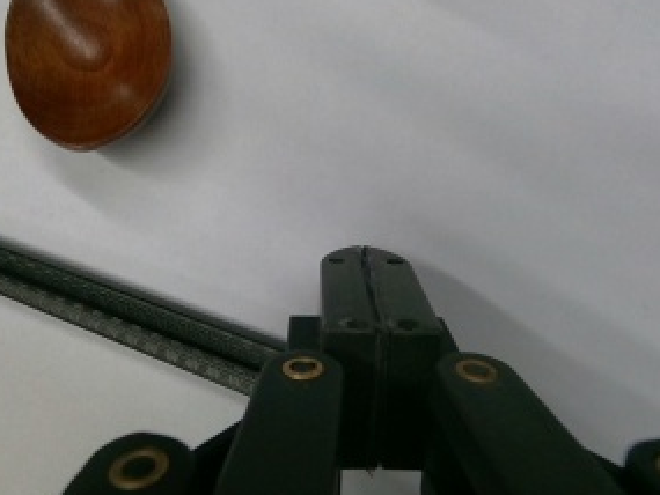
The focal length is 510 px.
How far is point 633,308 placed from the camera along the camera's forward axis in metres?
0.107

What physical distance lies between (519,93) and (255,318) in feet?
0.266

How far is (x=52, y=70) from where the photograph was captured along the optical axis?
12.3cm

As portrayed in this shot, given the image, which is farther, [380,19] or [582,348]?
[380,19]

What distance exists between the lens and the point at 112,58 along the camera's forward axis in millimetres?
127

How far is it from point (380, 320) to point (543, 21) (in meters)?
0.095

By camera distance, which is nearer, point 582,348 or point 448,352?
point 448,352

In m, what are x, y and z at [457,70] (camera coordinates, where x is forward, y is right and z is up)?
(0.123, 0.031, 0.043)

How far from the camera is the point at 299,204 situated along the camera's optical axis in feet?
0.384

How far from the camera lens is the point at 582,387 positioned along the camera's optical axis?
0.104 m

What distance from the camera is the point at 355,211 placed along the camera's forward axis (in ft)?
0.379

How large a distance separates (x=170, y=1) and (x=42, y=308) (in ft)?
0.285

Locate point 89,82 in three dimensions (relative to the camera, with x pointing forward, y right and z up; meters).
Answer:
(0.124, -0.061, 0.042)

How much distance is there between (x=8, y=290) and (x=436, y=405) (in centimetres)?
10.2

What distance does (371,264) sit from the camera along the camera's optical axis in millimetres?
89

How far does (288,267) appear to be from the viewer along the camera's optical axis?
0.113m

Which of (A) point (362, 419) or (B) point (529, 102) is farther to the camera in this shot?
(B) point (529, 102)

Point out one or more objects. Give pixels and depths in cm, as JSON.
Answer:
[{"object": "black chopsticks", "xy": [38, 285], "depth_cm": 11.4}, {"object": "wooden spoon", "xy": [91, 54], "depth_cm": 12.7}]
